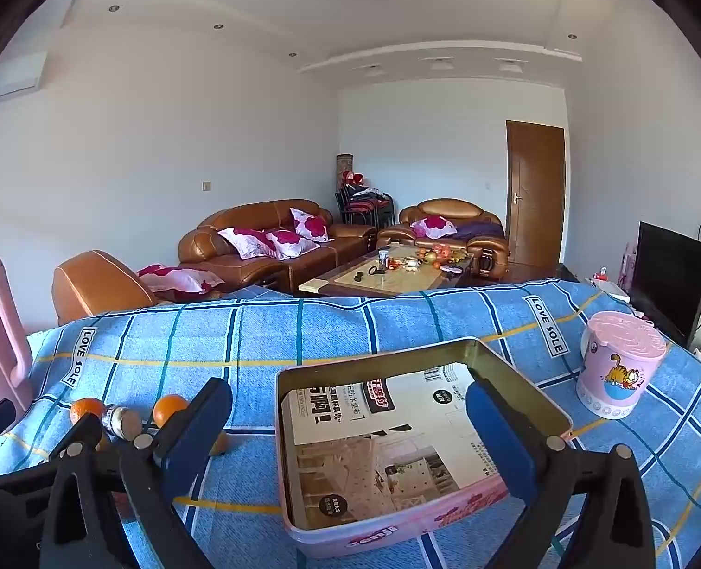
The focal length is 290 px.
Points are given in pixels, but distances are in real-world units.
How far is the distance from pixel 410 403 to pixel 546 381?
16.8 cm

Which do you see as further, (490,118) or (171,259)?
(490,118)

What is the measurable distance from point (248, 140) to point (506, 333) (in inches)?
127.04

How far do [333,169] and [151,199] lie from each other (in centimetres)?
293.2

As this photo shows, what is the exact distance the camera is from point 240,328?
304 mm

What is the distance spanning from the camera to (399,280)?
1.617 metres

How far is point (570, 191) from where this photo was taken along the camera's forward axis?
120.96 inches

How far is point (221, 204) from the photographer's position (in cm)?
258.7

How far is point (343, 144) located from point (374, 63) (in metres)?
1.530

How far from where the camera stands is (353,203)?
3.885m

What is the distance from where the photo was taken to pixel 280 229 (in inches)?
109.75

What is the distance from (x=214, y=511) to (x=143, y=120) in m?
2.708

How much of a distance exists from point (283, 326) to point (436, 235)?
315.7 centimetres

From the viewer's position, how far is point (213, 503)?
140 millimetres

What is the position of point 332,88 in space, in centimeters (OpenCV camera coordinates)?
(-28.2, -323.1, 388.0)

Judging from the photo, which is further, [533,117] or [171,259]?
[533,117]

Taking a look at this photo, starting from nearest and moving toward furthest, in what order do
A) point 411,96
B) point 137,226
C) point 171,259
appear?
point 137,226, point 171,259, point 411,96

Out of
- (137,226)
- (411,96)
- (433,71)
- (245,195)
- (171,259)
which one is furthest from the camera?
(411,96)

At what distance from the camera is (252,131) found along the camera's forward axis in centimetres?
275.8

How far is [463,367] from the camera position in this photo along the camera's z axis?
11.15 inches

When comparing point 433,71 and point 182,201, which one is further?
point 433,71

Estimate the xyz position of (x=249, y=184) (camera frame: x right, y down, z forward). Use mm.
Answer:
(-1104, -1116, 2869)

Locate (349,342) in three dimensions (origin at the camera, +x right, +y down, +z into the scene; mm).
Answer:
(-1, 62, 299)
